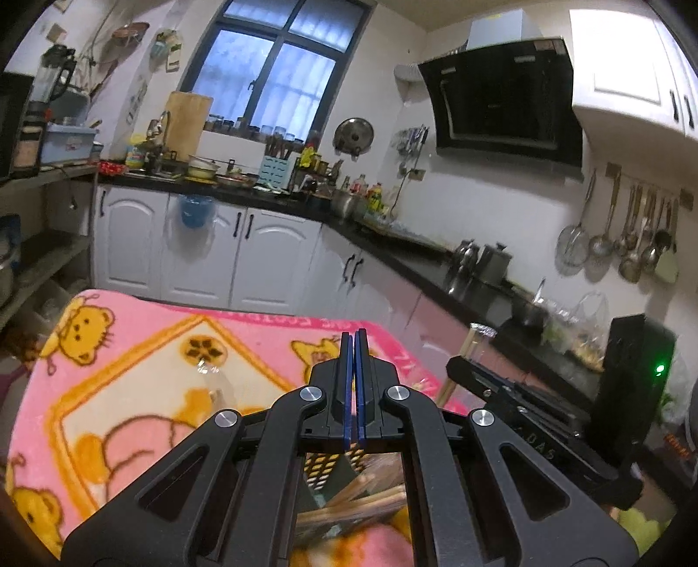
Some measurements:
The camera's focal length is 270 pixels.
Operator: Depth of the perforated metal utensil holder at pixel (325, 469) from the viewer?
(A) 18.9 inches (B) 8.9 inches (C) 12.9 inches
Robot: B
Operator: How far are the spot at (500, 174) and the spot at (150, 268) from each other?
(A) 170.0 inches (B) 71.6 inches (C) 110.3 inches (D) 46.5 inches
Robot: B
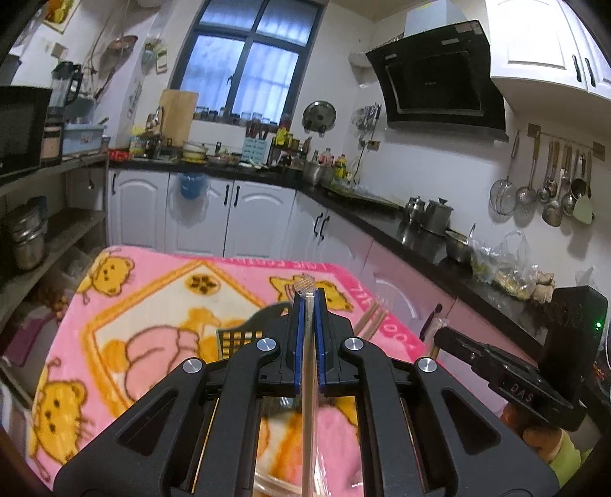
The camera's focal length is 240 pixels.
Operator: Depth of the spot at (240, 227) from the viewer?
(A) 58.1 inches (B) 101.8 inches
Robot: A
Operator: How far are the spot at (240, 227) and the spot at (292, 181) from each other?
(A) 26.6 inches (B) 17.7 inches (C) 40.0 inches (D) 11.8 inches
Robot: B
